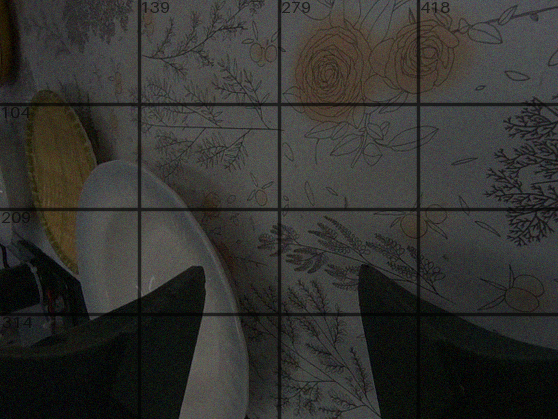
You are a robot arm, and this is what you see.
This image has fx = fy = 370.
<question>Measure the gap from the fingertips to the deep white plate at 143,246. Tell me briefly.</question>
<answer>Around 175 millimeters to the deep white plate at 143,246.</answer>
